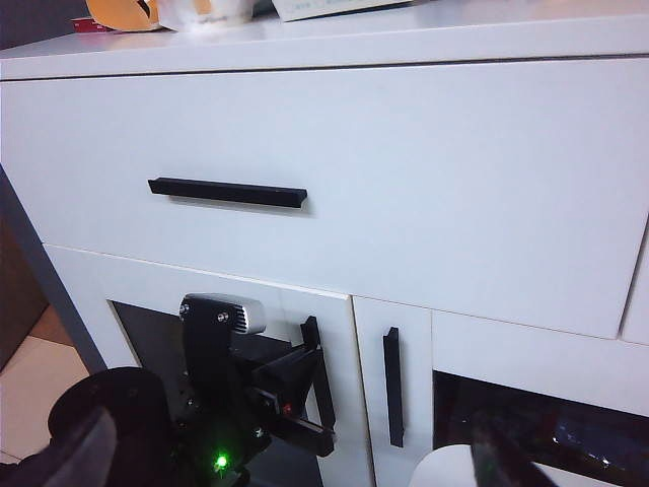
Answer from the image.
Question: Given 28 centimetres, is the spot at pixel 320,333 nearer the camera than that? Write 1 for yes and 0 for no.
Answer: 0

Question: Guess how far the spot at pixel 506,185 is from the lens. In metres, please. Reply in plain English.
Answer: From the viewpoint of this photo, the spot at pixel 506,185 is 0.29 metres away.

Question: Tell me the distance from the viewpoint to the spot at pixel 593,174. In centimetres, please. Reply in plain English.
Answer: The distance between the lens and the spot at pixel 593,174 is 27 centimetres.

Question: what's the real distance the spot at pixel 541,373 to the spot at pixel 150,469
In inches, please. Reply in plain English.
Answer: The straight-line distance between the spot at pixel 541,373 and the spot at pixel 150,469 is 11 inches.

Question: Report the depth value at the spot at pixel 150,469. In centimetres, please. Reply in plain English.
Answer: The camera sees the spot at pixel 150,469 at a depth of 26 centimetres.

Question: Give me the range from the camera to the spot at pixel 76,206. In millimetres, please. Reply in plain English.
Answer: The spot at pixel 76,206 sits 488 millimetres from the camera.

